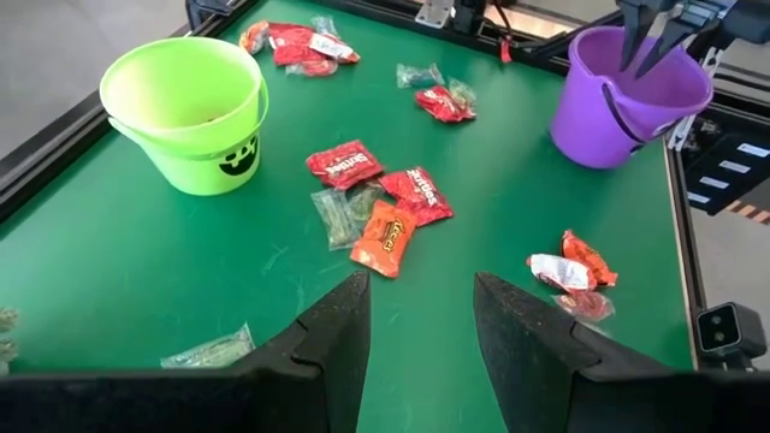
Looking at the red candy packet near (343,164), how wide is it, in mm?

Approximately 71 mm

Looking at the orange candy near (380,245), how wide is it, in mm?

Approximately 46 mm

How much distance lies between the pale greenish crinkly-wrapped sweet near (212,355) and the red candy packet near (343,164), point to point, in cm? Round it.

Approximately 26 cm

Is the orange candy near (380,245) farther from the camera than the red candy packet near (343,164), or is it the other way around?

The red candy packet

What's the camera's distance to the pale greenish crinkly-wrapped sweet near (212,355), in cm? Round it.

Approximately 35 cm

